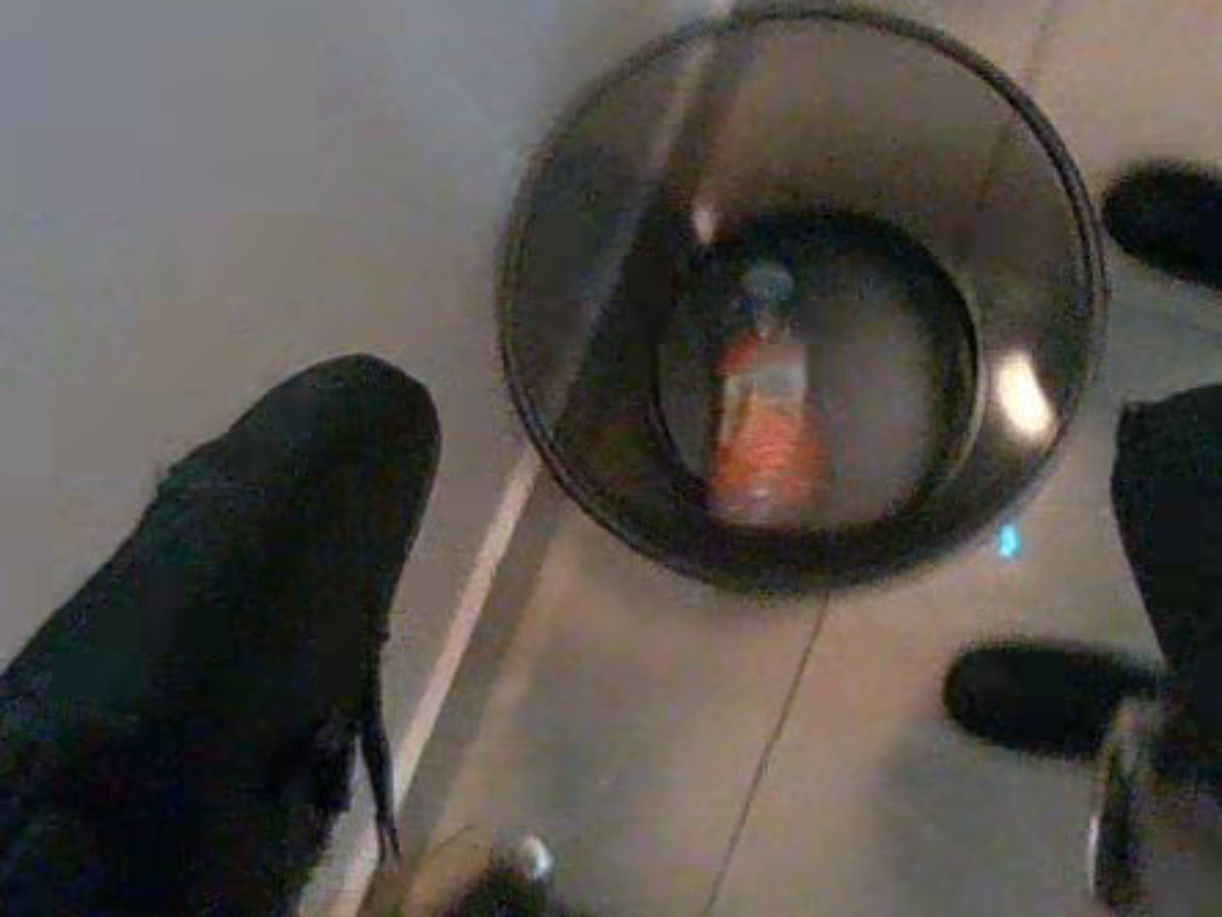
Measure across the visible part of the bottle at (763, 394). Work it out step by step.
Real size ≈ 5.2 cm
Endpoints: (719, 391), (810, 399)
Size in the image = √((810 - 719)² + (399 - 391)²) = 91 px
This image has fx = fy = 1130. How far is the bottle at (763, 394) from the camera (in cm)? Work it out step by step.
Distance = focal length × real size / size in the image = 1130 × 5.2 / 91 = 64.6 cm
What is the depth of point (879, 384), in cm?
63.8
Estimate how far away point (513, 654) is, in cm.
66.5
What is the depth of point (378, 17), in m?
0.352
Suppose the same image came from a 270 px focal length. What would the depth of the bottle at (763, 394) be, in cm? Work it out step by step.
Distance = focal length × real size / size in the image = 270 × 5.2 / 91 = 15.4 cm
